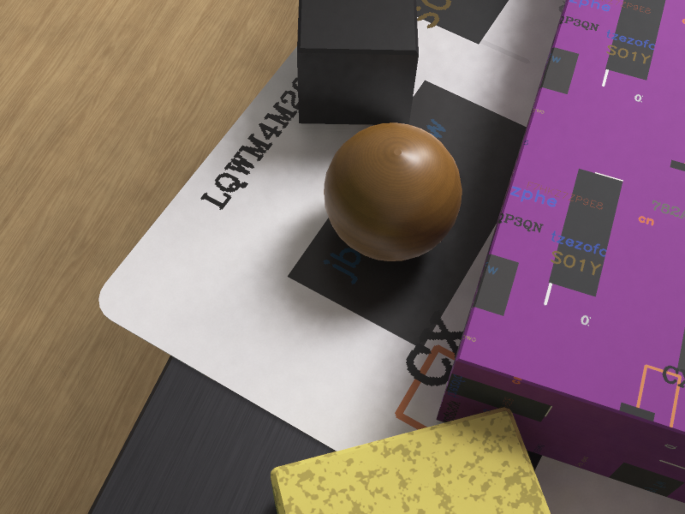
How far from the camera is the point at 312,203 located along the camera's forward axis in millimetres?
411

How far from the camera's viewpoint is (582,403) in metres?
0.306

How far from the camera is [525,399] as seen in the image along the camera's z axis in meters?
0.318

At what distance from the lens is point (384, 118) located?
42.7cm

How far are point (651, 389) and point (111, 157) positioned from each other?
3.280ft

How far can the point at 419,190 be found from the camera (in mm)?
354

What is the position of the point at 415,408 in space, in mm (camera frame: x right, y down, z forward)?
(29, 60, 366)

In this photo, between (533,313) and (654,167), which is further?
(654,167)

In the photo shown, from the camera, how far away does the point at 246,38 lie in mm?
1309

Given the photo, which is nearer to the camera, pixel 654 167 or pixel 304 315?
pixel 654 167

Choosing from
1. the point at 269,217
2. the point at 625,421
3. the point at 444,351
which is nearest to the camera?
the point at 625,421

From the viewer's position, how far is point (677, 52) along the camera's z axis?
14.88 inches

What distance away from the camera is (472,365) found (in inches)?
12.19

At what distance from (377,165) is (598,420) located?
4.87 inches

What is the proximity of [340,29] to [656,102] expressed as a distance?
133mm

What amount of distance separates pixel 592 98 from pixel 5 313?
2.922 feet

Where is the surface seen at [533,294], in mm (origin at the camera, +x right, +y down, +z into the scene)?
(66, 13, 322)
